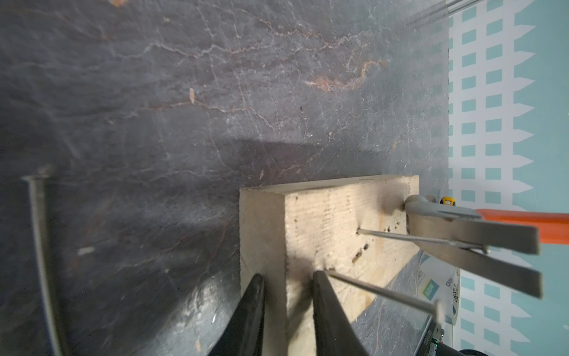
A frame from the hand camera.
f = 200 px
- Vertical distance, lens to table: 10.0 cm
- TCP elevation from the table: 3.1 cm
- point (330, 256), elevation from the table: 4.0 cm
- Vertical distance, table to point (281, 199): 3.7 cm
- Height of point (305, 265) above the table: 3.9 cm
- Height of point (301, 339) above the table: 4.0 cm
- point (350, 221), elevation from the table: 3.9 cm
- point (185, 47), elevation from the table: 0.0 cm
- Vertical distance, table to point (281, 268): 3.6 cm
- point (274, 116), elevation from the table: 0.0 cm
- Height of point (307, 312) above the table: 4.0 cm
